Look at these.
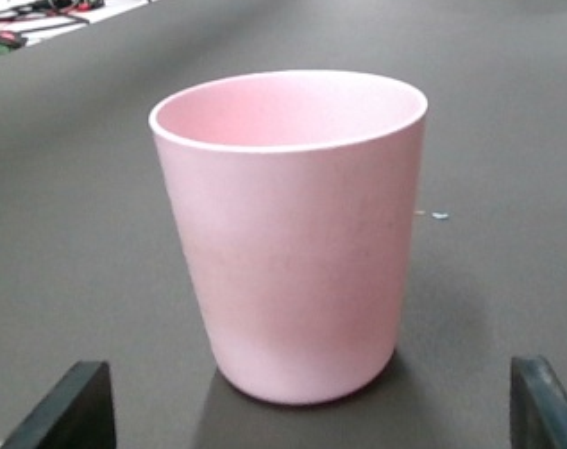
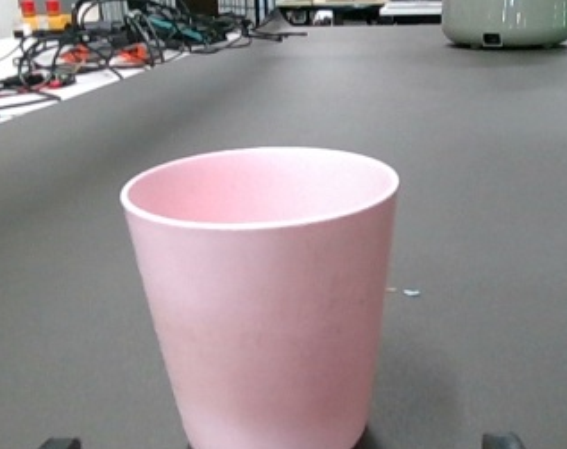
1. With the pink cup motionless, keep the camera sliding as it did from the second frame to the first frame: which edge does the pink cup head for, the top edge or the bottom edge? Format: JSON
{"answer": "the top edge"}
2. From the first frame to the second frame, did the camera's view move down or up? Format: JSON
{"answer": "up"}
